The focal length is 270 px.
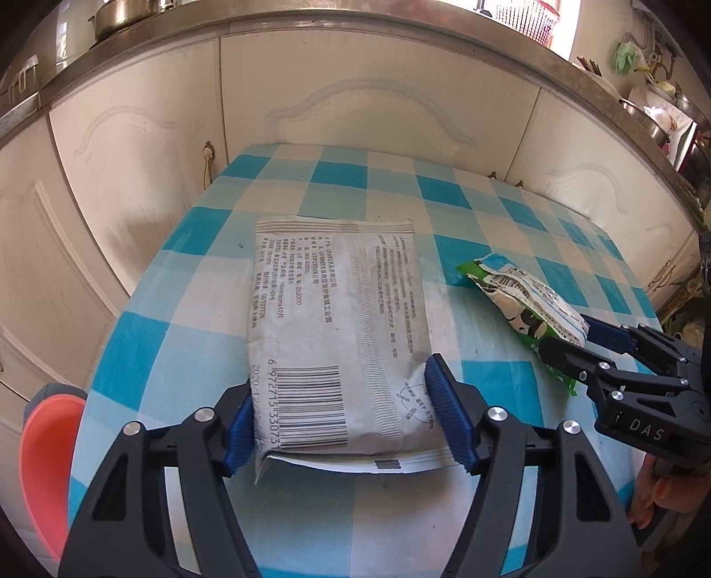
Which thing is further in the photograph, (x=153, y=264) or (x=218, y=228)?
(x=218, y=228)

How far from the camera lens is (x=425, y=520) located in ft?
0.281

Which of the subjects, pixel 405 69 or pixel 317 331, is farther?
pixel 405 69

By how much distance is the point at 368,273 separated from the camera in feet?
0.436

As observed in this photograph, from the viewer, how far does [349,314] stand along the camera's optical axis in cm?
11.8

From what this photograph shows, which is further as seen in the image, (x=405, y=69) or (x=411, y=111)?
(x=411, y=111)

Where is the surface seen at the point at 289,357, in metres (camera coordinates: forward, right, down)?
(0.102, -0.024, 0.026)

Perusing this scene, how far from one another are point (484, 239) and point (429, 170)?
130 mm

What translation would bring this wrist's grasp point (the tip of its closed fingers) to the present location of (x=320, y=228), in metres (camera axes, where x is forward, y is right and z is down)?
(0.013, -0.016, -0.068)

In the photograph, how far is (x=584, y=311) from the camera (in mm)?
184

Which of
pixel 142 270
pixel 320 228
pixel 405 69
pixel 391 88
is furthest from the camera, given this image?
pixel 142 270

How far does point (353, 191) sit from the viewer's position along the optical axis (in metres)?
0.243

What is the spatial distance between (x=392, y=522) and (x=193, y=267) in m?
0.186

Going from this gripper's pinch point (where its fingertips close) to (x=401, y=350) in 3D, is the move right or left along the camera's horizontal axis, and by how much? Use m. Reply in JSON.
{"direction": "right", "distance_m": 0.022}

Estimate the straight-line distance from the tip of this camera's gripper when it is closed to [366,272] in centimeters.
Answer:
4.5

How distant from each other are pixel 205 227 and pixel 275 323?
13.2 centimetres

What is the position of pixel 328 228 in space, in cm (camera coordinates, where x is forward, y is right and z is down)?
(14.5, -1.2, -3.4)

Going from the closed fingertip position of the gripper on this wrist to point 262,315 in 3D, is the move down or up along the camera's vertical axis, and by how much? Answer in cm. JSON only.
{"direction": "up", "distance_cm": 2.4}

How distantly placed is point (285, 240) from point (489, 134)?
317 millimetres

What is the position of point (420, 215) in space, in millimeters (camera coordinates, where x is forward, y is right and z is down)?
(231, 61, -67)

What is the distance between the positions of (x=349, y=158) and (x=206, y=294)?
0.230 m

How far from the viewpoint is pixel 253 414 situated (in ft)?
0.284

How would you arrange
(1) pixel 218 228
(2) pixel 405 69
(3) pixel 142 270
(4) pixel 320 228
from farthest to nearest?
(3) pixel 142 270 → (2) pixel 405 69 → (1) pixel 218 228 → (4) pixel 320 228

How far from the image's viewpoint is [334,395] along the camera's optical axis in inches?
3.80

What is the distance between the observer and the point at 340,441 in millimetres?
87

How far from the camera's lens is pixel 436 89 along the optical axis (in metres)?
0.247

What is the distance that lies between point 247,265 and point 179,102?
293 millimetres
